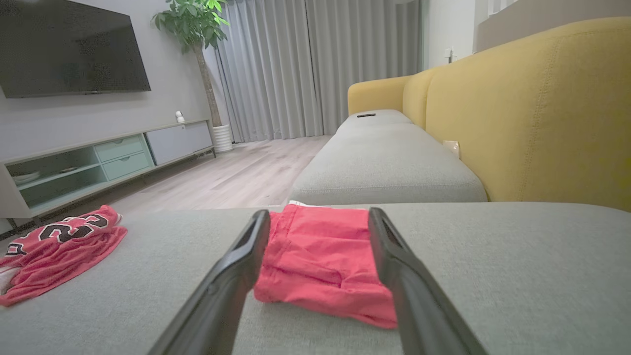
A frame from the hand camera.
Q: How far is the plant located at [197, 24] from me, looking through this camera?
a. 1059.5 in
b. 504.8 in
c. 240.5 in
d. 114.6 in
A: d. 114.6 in
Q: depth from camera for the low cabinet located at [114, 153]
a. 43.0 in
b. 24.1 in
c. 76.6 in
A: c. 76.6 in
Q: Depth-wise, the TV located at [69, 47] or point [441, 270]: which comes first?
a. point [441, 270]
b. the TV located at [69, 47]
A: a. point [441, 270]
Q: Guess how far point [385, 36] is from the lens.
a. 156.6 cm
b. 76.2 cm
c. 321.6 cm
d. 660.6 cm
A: c. 321.6 cm
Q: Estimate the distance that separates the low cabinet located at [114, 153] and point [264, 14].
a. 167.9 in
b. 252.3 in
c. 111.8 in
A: c. 111.8 in
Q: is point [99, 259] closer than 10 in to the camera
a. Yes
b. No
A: b. No
